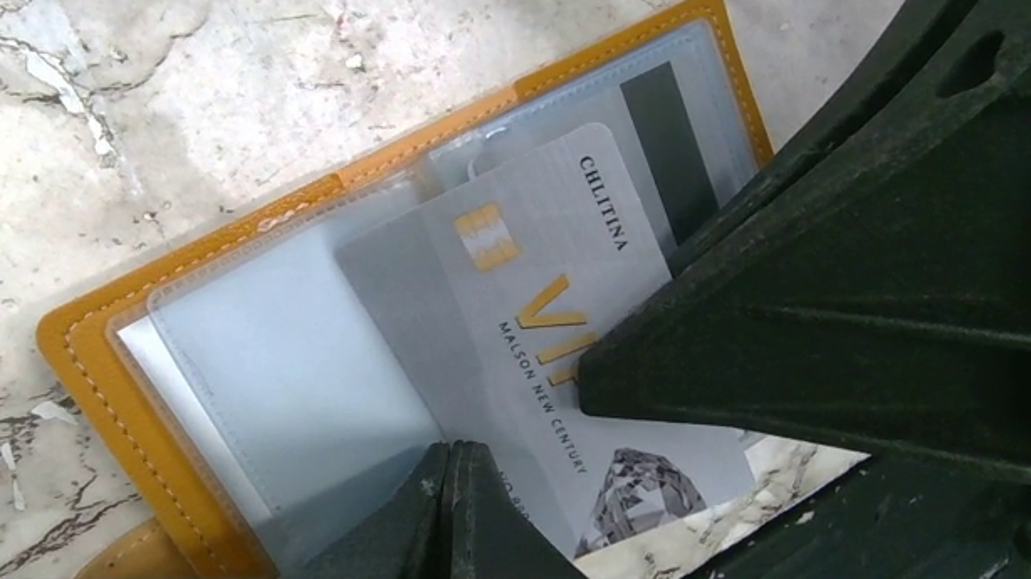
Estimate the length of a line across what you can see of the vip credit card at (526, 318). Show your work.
Physical size ≈ 8.2 cm
Edges: (468, 182), (621, 538)
Size in the image = √((621 − 468)² + (538 − 182)²) = 387 px
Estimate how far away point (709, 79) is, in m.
0.16
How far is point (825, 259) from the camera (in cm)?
11.6
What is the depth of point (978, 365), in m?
0.12
